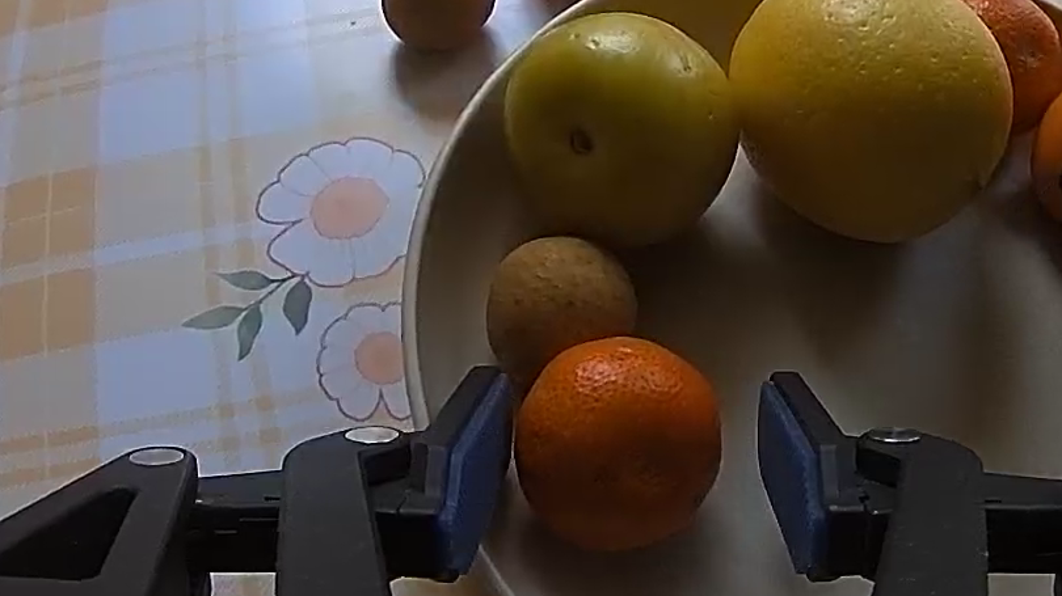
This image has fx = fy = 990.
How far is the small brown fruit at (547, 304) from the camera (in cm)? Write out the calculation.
True span ≈ 2.7 cm
Edges: (488, 335), (622, 266)
Span in pixels = √((622 - 488)² + (335 - 266)²) = 151 px
Depth = focal length × true span / span in pixels = 990 × 2.7 / 151 = 17.7 cm
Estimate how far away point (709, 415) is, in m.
0.156
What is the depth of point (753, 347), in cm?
19.4
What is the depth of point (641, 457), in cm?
15.0
